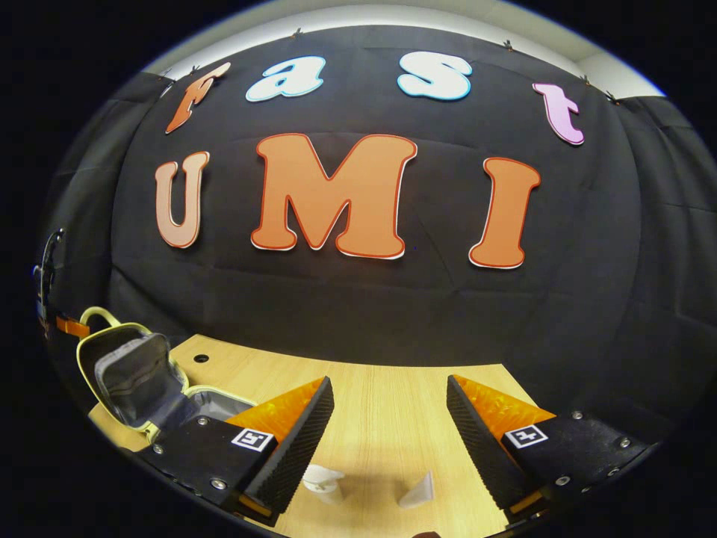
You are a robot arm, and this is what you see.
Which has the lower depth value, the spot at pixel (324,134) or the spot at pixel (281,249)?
spot at pixel (324,134)
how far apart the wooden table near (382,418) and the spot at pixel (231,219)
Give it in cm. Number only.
65.9
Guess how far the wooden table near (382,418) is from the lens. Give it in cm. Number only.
45.2
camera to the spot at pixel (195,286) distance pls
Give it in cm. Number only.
62.9
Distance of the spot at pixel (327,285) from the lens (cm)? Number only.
58.1
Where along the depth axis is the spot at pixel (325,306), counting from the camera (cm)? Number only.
60.7
